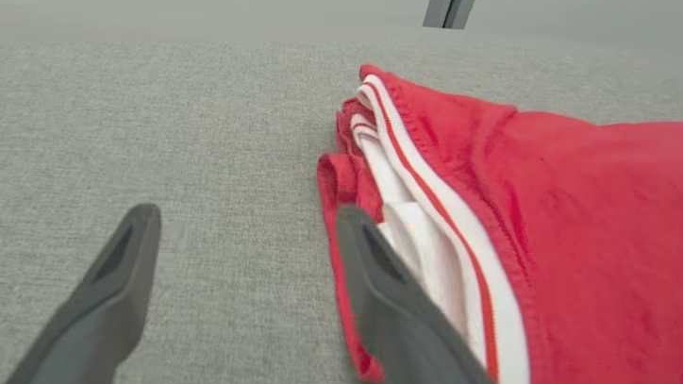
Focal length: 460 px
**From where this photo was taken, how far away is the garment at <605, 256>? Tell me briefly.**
Close to 6.6 inches.

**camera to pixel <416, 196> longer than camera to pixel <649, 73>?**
nope

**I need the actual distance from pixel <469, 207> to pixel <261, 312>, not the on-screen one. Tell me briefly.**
Best guess: 3.2 inches.

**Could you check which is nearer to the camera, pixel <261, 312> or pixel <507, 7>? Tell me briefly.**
Pixel <261, 312> is closer to the camera.

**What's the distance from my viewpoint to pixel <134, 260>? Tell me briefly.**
It's 3.1 inches away.

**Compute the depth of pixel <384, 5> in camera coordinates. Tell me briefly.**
Around 26.6 inches.

